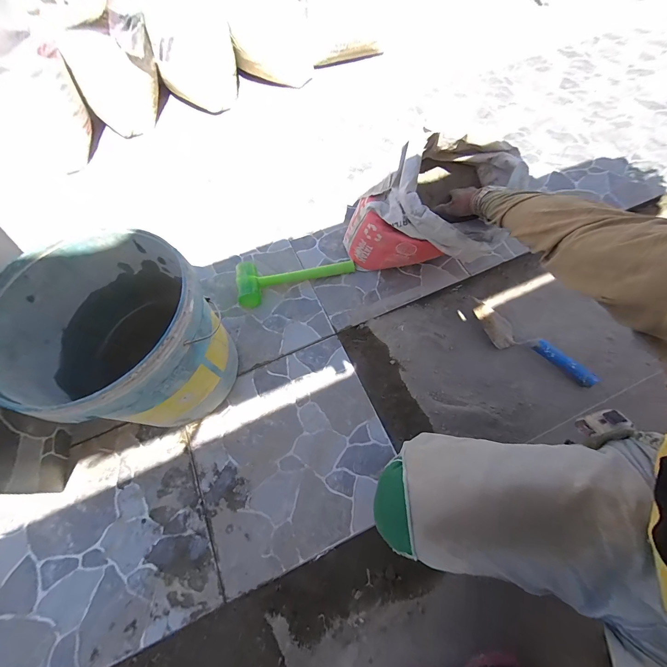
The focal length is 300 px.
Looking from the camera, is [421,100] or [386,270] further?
[421,100]

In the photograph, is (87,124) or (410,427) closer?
(410,427)

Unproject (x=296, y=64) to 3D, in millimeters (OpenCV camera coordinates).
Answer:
(-146, -1046, 1177)

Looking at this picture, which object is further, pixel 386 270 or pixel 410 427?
pixel 386 270

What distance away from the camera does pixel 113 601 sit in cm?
55.3

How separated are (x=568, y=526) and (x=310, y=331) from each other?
0.583m

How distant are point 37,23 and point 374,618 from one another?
5.876 feet

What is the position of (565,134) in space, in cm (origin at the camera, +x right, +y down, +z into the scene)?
(77.0, -66.1, 100.6)

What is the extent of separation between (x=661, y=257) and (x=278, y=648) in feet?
2.543

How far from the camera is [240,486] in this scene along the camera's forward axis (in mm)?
625

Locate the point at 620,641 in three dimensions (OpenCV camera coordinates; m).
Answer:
(0.320, 0.343, 0.337)

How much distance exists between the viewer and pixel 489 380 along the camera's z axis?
2.349 feet

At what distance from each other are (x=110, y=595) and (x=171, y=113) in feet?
4.646

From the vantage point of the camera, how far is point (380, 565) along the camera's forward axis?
58.1 centimetres

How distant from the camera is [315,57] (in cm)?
115.9

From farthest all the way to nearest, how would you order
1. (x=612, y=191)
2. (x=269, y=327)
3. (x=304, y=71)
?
(x=304, y=71) > (x=612, y=191) > (x=269, y=327)

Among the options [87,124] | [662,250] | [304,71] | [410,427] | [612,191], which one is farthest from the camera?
[304,71]

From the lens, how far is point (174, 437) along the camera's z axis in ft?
2.199

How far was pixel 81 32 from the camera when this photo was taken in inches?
35.07

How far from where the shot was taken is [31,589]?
0.565 m

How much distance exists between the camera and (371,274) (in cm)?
83.5

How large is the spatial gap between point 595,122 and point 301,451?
1.408m

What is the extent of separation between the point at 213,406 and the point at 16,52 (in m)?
1.122
